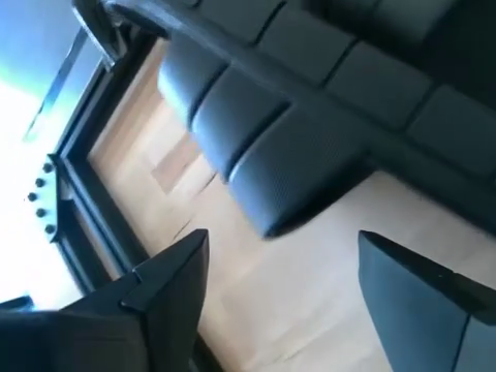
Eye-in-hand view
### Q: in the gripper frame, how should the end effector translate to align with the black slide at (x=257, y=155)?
Left 0.4 in / up 1.1 in

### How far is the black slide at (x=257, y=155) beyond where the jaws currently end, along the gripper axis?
Approximately 0.5 in

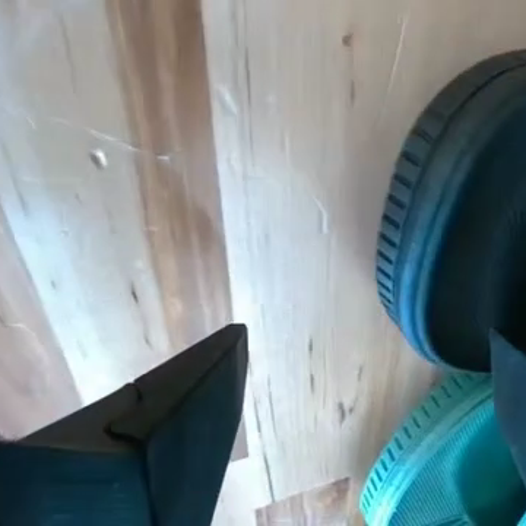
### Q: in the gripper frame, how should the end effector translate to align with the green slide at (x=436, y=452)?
Right 1.1 in / down 2.6 in

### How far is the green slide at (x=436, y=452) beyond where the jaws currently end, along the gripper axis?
Approximately 1.7 in

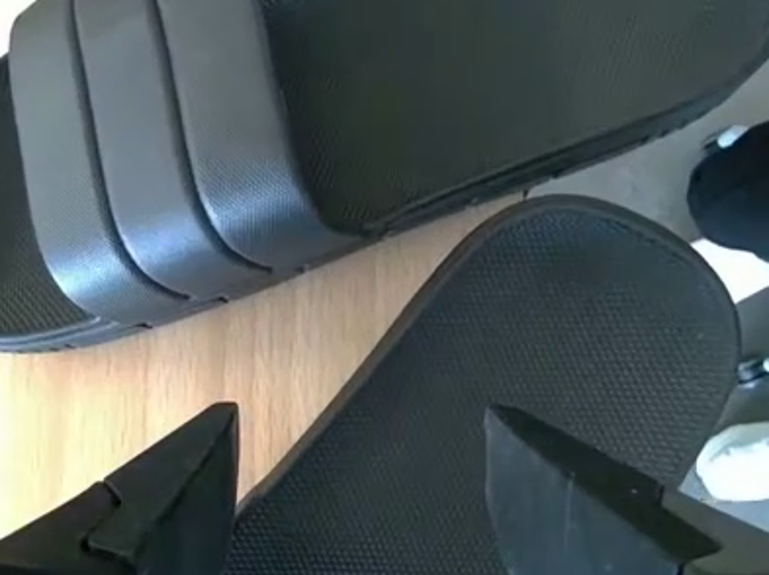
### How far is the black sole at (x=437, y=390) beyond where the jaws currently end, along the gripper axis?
Approximately 2.4 in

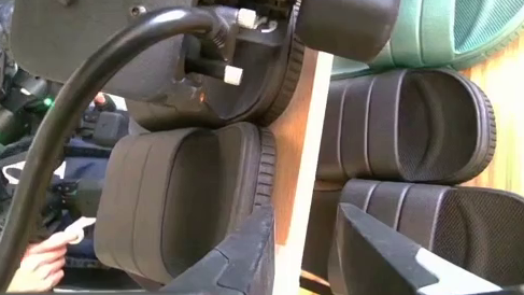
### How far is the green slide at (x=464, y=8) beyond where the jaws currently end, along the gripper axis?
Approximately 7.7 in

